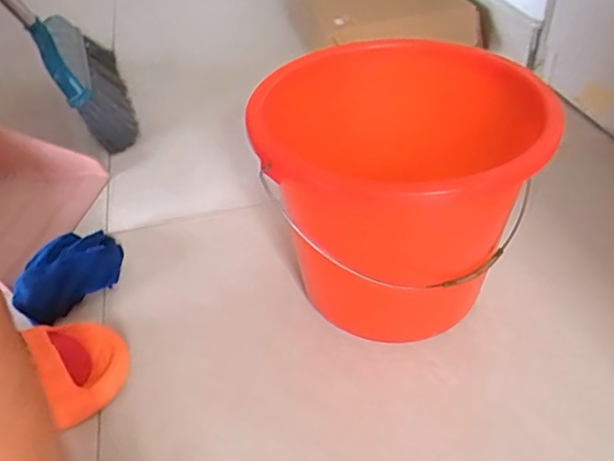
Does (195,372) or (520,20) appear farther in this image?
(520,20)

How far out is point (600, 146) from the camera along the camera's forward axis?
78.3 centimetres

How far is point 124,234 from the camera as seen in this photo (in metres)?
0.697

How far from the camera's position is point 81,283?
613 millimetres

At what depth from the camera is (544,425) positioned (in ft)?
1.591

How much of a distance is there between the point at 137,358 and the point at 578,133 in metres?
0.658

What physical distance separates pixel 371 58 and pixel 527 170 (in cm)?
22.3

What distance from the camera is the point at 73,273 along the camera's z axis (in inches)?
23.97

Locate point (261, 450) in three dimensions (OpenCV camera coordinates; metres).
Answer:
(-0.038, 0.185, 0.481)

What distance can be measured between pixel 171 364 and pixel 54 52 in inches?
21.19

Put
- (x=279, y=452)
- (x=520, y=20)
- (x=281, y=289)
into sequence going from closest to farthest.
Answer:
(x=279, y=452) < (x=281, y=289) < (x=520, y=20)

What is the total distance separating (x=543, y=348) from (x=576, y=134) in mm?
395

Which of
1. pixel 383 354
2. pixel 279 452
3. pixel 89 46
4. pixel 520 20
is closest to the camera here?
pixel 279 452

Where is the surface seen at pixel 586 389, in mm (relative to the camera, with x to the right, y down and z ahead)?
(250, 142, 511)

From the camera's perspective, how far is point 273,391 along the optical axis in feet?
1.727

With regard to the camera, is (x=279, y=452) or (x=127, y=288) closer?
(x=279, y=452)

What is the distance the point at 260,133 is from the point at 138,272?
0.275 meters

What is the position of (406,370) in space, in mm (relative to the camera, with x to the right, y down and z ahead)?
(92, 130, 529)

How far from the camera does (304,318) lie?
23.08 inches

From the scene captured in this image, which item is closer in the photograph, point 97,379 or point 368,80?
point 97,379

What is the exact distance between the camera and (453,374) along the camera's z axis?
521 mm

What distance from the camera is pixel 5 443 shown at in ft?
0.876

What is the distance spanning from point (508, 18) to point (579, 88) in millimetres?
155
